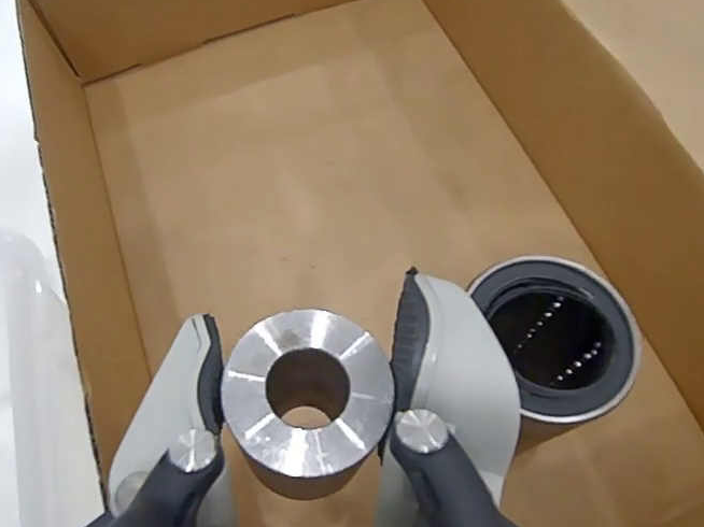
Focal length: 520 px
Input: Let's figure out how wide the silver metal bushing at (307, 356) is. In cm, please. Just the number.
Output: 4
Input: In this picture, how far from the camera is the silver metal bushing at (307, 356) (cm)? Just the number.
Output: 12
